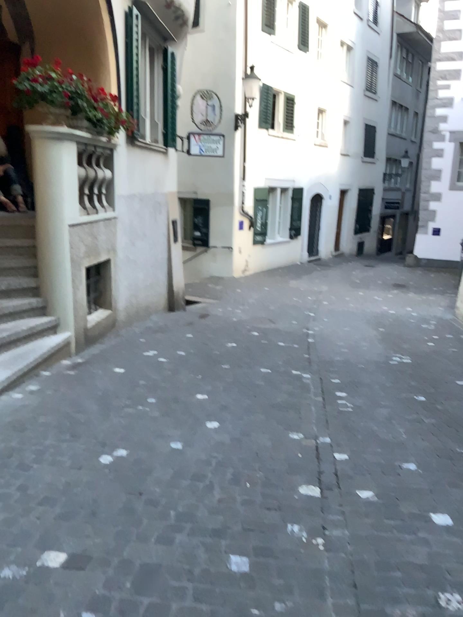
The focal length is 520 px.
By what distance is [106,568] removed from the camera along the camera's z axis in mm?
2004

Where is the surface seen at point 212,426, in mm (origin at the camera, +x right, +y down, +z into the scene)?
(-130, 884, 3646)

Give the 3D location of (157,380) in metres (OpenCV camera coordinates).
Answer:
(-0.66, 0.71, 4.64)

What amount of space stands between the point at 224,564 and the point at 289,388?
2750 mm

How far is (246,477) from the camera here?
9.56ft

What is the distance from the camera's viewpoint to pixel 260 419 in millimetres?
3891

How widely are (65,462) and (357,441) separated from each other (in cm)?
192

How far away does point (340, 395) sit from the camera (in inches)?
181

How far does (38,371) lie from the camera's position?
4652 millimetres

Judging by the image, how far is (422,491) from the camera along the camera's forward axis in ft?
9.28

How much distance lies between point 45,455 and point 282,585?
1610 millimetres

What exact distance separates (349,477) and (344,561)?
84 cm

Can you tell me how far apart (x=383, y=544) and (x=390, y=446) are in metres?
1.26

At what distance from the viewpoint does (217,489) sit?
2742 mm

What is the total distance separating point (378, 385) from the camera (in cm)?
490

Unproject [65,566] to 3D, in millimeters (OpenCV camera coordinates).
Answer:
(-641, 1026, 1998)

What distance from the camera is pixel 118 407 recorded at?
3.88 m
